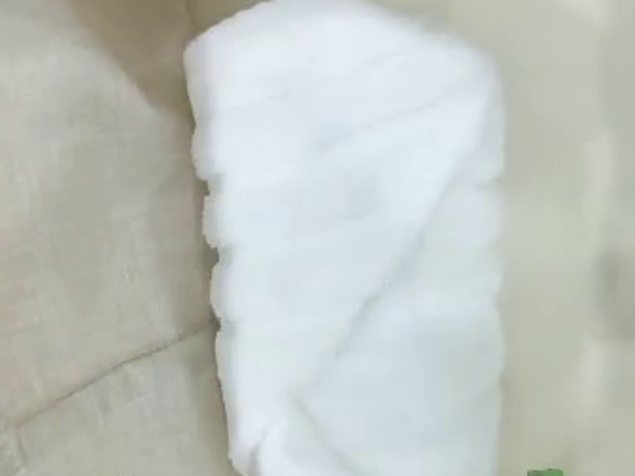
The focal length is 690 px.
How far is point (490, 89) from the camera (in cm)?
16.3
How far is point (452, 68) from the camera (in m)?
0.15
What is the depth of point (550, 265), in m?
0.22
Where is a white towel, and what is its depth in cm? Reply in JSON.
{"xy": [360, 331], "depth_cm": 17.5}
